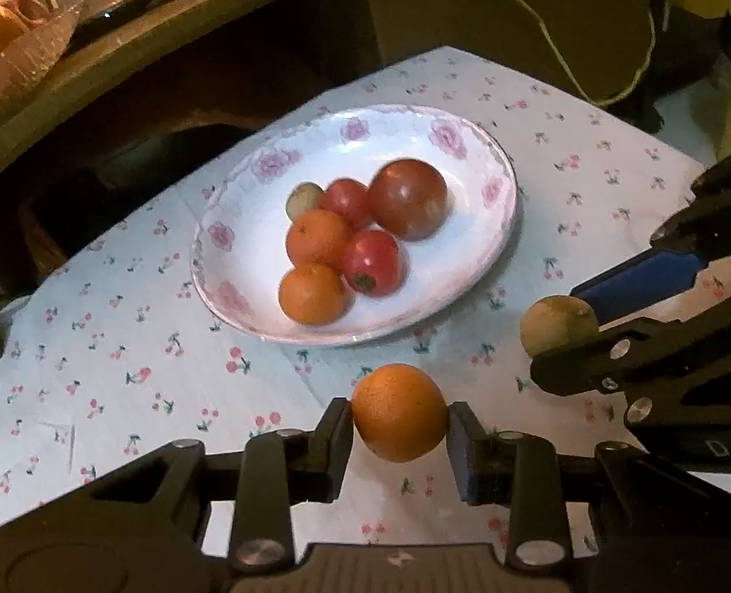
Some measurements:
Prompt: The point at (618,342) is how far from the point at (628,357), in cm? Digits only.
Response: 1.1

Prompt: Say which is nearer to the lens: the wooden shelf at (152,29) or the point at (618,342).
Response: point at (618,342)

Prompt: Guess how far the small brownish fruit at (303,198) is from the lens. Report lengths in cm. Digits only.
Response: 26.8

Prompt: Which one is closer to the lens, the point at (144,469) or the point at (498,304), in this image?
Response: point at (144,469)

